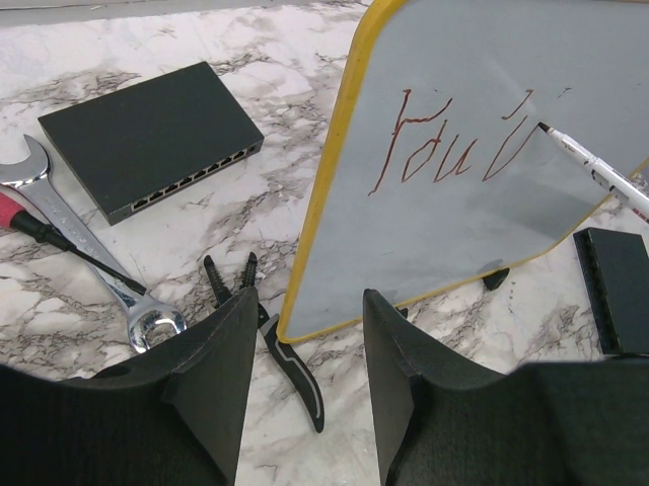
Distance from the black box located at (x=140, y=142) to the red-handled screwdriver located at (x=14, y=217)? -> Around 11.0 cm, point to point.
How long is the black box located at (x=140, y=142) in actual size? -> It's about 15.8 cm long.
